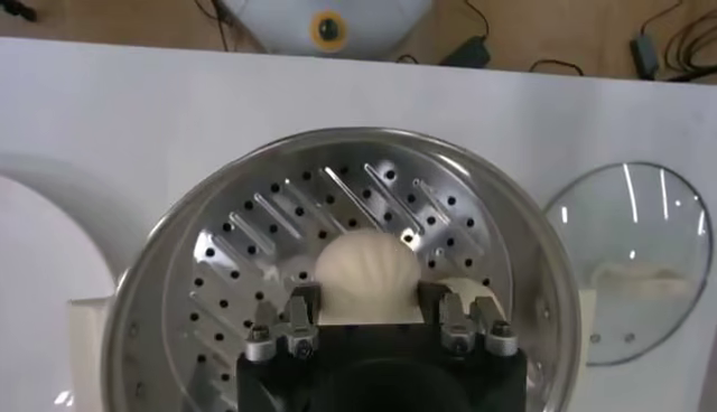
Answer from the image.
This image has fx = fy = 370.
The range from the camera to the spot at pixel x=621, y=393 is 54.1cm.
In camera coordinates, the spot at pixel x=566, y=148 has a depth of 46.5cm.
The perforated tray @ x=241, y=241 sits 27.4cm from the camera.
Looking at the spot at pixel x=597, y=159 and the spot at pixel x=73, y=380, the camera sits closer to the spot at pixel x=73, y=380.
